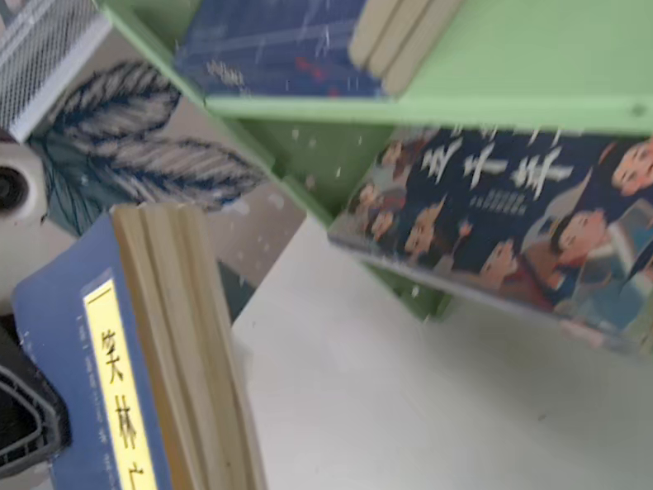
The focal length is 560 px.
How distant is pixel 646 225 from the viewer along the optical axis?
0.252m

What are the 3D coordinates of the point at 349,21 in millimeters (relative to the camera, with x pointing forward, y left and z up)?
(197, -8, 70)

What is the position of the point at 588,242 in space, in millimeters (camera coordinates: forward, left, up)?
(268, -127, 0)

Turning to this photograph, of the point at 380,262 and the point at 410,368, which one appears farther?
the point at 410,368

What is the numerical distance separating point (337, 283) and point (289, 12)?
421 mm

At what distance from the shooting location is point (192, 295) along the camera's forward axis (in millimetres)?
150

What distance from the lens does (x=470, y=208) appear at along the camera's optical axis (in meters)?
0.334

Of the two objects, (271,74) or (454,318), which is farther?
(454,318)

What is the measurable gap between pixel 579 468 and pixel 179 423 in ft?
1.027

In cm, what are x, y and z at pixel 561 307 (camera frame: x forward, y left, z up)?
(25.7, -11.1, -2.9)

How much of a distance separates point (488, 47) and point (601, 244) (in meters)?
0.122

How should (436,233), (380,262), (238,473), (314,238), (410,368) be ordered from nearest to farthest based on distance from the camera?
(238,473) → (436,233) → (380,262) → (410,368) → (314,238)

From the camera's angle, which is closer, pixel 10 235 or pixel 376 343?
pixel 10 235

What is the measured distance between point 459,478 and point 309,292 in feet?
0.997

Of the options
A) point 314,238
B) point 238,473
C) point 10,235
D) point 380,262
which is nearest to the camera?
point 238,473

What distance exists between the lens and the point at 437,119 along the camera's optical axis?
198mm

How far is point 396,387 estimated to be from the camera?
0.494 m

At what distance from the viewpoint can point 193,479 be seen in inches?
5.44

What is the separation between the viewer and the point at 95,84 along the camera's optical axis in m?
0.666

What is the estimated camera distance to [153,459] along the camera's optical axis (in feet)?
0.475

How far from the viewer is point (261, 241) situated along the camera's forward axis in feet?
2.662

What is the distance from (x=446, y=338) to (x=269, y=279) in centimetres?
30.7

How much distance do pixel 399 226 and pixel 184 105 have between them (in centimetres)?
44.2
